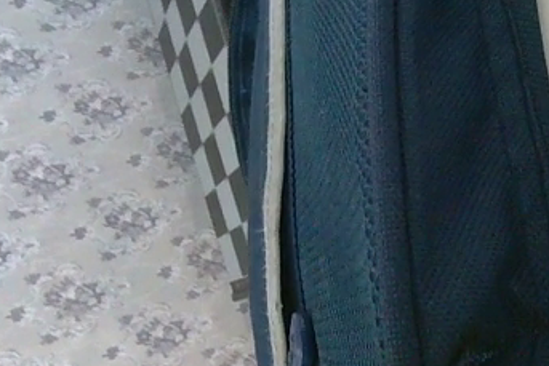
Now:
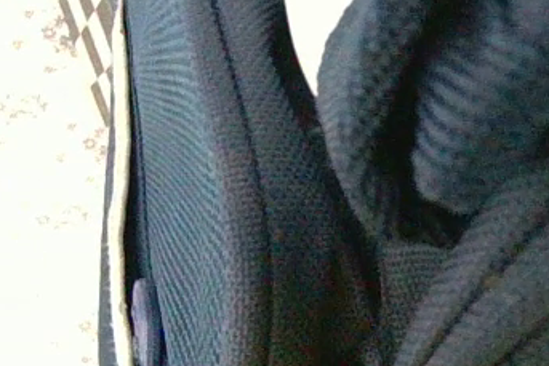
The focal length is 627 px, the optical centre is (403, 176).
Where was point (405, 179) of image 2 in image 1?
moved
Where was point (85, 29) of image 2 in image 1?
[210, 137]
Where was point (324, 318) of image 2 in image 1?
moved
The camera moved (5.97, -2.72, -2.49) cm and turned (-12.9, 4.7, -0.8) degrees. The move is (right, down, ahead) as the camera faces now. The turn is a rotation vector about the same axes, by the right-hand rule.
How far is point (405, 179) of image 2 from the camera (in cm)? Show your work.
In image 1: it moved, so can't triangulate
Estimated depth ~ 6.0 cm
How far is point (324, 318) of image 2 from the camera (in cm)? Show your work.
In image 1: it moved, so can't triangulate
Estimated depth ~ 9.0 cm
